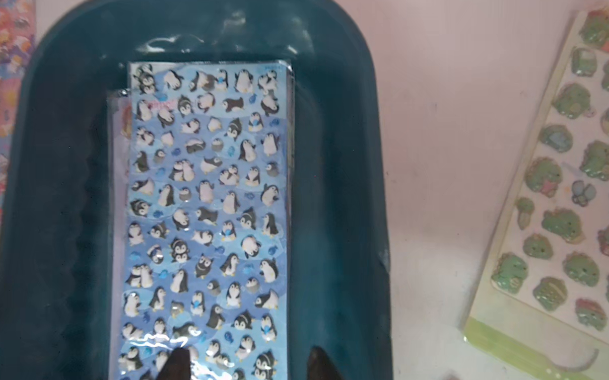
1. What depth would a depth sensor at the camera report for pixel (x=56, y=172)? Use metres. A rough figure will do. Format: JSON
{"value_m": 0.17}
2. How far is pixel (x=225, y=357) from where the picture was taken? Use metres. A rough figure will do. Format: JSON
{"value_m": 0.19}
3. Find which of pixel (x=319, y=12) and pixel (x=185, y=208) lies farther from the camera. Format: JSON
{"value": "pixel (x=185, y=208)"}
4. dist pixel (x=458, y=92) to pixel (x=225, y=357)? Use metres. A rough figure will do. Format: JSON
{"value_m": 0.20}
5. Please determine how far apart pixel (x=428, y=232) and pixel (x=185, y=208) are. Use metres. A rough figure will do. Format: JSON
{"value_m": 0.14}
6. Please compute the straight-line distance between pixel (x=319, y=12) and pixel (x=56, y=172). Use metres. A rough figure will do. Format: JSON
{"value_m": 0.16}
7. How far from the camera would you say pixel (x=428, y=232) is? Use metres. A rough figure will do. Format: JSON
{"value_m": 0.21}
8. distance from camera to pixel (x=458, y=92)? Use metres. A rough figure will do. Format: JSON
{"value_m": 0.22}
